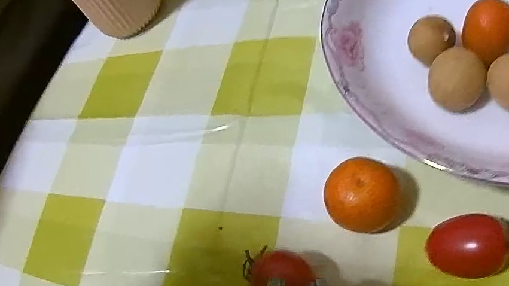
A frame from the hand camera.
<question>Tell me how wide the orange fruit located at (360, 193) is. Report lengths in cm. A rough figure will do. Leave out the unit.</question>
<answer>3</answer>
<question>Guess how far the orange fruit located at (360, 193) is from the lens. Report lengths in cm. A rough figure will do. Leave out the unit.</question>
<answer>18</answer>
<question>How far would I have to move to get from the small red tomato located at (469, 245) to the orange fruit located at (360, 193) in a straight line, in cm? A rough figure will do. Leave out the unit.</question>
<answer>5</answer>
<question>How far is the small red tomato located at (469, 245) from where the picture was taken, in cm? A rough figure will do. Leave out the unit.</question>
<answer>16</answer>
